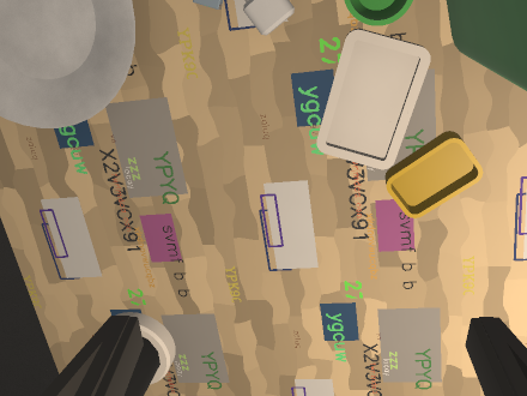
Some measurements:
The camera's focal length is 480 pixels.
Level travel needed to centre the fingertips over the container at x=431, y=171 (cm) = 11
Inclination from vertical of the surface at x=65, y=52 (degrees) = 90
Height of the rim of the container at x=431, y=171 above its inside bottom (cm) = 2
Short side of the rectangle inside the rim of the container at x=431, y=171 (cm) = 4
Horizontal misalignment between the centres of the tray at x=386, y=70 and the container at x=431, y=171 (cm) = 9
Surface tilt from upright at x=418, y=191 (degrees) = 90
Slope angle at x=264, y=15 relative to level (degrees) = 0
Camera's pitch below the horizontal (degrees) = 64
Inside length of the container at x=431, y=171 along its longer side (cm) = 7
